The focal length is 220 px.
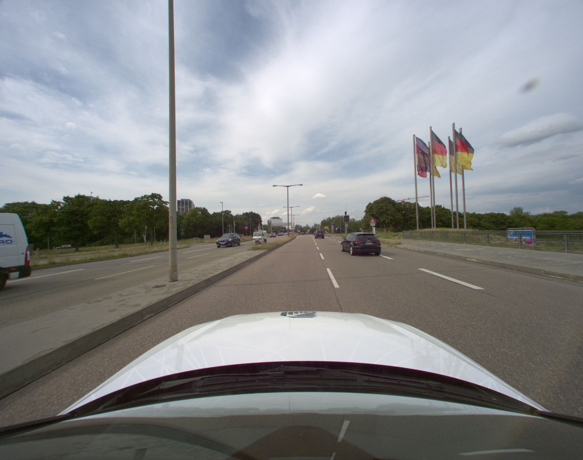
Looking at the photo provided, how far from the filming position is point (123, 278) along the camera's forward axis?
8007 millimetres

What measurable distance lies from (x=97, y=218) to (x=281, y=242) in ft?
142

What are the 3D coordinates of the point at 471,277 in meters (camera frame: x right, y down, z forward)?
(5.60, 1.53, 6.95)

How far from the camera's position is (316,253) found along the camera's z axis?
47.4ft

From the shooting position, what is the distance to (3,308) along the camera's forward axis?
4.77 m

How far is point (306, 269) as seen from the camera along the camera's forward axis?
8484 millimetres

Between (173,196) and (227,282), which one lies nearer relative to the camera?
(173,196)

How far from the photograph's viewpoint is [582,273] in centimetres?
644

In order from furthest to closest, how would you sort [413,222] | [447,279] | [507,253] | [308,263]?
[413,222], [507,253], [308,263], [447,279]

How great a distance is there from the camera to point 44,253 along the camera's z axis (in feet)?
25.4

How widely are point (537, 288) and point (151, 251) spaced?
26.4 m

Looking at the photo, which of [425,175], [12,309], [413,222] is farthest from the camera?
[413,222]

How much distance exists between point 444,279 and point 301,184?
35.7 metres

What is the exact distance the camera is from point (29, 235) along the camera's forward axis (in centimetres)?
744

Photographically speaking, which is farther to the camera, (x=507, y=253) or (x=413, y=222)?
(x=413, y=222)

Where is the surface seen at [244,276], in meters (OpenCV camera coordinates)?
(-1.77, 1.62, 7.52)

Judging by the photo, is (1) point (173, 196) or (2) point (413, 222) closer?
(1) point (173, 196)

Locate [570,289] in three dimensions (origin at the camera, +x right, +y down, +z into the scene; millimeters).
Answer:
(6933, 1506, 5490)

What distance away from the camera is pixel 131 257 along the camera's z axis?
17.9 metres

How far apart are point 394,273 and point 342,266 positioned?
2.16 metres

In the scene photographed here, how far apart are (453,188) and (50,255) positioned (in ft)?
178

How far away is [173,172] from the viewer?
587cm

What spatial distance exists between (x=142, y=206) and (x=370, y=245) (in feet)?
143
